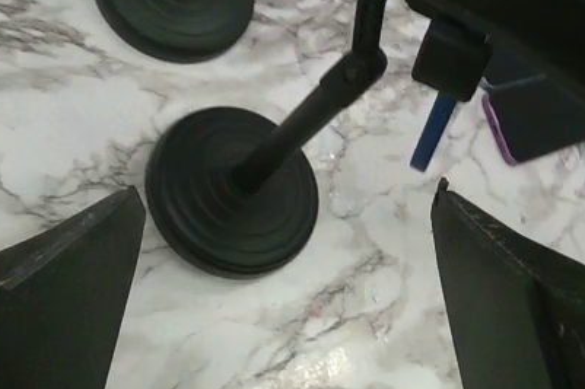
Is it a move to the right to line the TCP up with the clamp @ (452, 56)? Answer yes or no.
yes
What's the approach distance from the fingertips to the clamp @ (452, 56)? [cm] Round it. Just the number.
6
